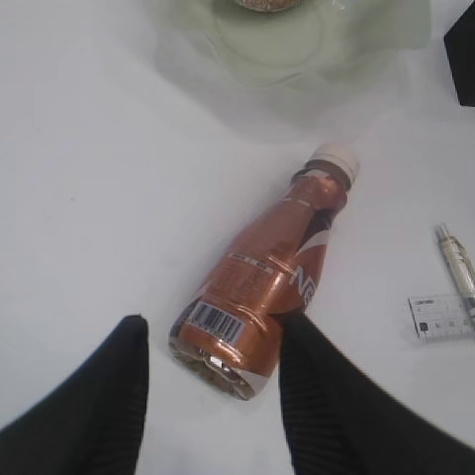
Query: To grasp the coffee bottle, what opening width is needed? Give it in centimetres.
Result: Approx. 5.3 cm.
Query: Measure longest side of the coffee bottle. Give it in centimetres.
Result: Approx. 16.1 cm.
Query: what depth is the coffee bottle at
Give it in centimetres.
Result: Approx. 24.9 cm.
